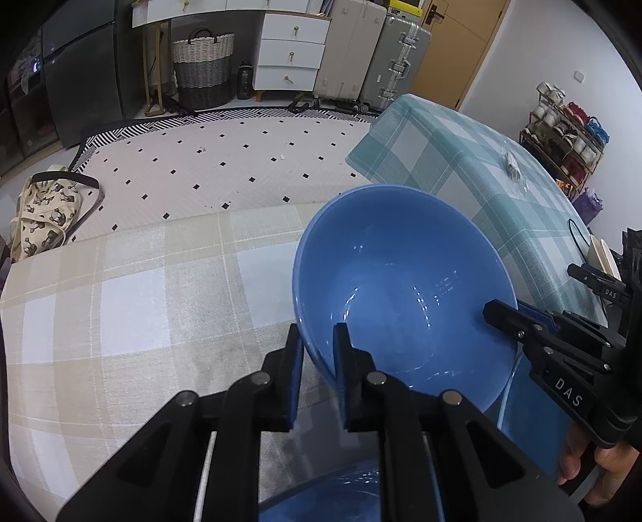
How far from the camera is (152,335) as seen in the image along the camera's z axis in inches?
6.43

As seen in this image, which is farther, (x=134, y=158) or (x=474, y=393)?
(x=134, y=158)

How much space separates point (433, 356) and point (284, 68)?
139.8 cm

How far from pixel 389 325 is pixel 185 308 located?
16.6 centimetres

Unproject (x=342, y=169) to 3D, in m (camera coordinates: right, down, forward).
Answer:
(0.093, -0.380, 0.912)

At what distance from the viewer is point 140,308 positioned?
171mm

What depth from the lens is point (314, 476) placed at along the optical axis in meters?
0.135

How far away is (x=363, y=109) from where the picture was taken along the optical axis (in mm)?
1283

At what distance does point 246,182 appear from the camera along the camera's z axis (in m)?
0.763

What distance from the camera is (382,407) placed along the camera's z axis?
6.5cm

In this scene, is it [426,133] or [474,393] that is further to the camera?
[426,133]

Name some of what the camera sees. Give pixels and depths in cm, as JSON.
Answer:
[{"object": "beige checked tablecloth", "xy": [133, 297], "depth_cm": 17.4}, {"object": "blue bowl", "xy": [405, 289], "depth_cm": 19.1}]

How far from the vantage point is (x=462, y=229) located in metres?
0.168

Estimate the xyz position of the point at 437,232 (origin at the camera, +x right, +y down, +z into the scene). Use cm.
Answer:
(9.3, -2.7, 17.7)

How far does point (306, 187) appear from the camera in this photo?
80.7cm

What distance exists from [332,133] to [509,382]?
47.01 inches

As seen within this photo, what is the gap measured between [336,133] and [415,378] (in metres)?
1.175

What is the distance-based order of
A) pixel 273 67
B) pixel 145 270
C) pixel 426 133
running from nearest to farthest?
pixel 145 270 → pixel 426 133 → pixel 273 67
